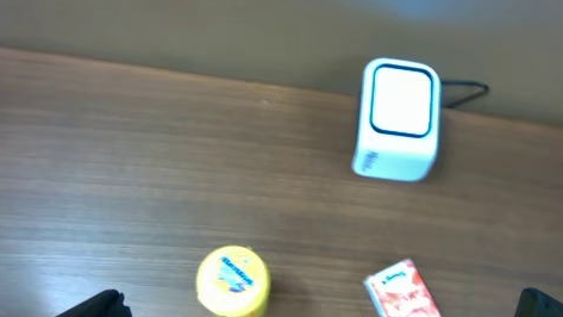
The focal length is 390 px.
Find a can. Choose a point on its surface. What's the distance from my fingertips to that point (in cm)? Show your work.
Where the fingertips would meet: pixel (318, 310), depth ≈ 9.5 cm
Can: pixel (232, 285), depth ≈ 29.8 cm
Forward = object depth - fingertip depth = 29.8 - 9.5 = 20.3 cm
Right of the fingertips ≈ -6.8 cm
Down from the fingertips ≈ 5.2 cm
Total distance = sqrt(forward^2 + right^2 + down^2) = sqrt(20.3^2 + (-6.8)^2 + 5.2^2) = 22.0 cm
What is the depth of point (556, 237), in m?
0.465
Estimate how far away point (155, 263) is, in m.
0.398
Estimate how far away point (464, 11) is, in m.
0.427
